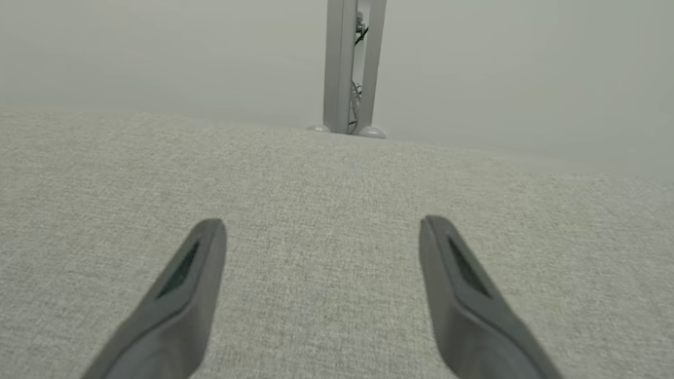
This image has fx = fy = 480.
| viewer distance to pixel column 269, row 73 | 621 millimetres. |
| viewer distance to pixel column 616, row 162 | 634 millimetres. |
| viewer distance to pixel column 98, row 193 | 244 millimetres. |
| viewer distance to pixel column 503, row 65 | 589 millimetres. |
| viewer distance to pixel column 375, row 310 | 188 millimetres. |
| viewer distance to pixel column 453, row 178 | 298 millimetres. |
